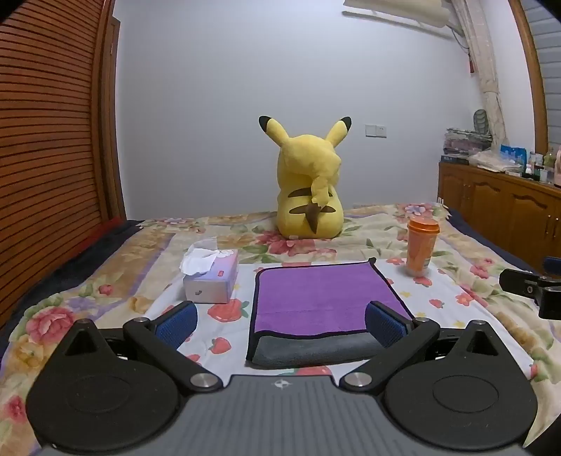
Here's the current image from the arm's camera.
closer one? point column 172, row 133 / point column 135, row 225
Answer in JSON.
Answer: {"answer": "point column 135, row 225"}
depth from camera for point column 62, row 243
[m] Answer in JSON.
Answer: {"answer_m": 0.58}
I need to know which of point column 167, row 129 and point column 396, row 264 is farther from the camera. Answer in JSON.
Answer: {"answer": "point column 167, row 129"}
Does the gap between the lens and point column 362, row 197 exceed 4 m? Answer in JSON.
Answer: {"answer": false}
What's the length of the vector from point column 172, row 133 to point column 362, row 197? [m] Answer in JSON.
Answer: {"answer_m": 1.49}
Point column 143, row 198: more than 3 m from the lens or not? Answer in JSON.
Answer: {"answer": false}
